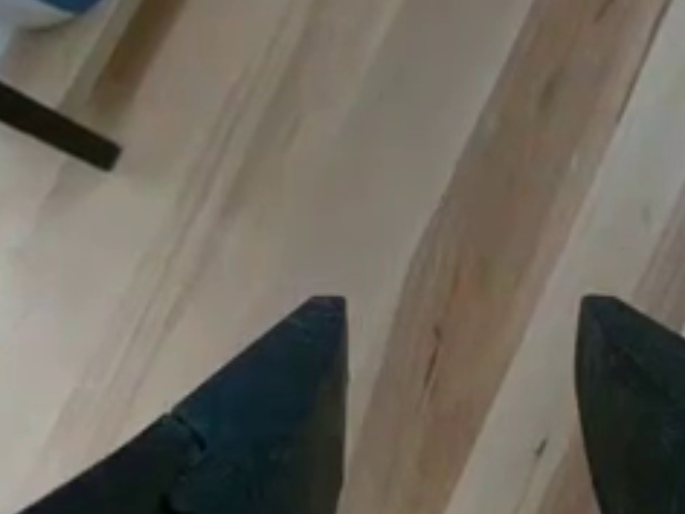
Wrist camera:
How far is point (590, 149) from where the picture was taken (centimetres)? 30.7 centimetres.
What is the depth value of point (384, 181) (centimetres)? 32.2 centimetres.
Along the viewing direction, how far away is point (605, 123) (centimetres)? 30.7 centimetres.
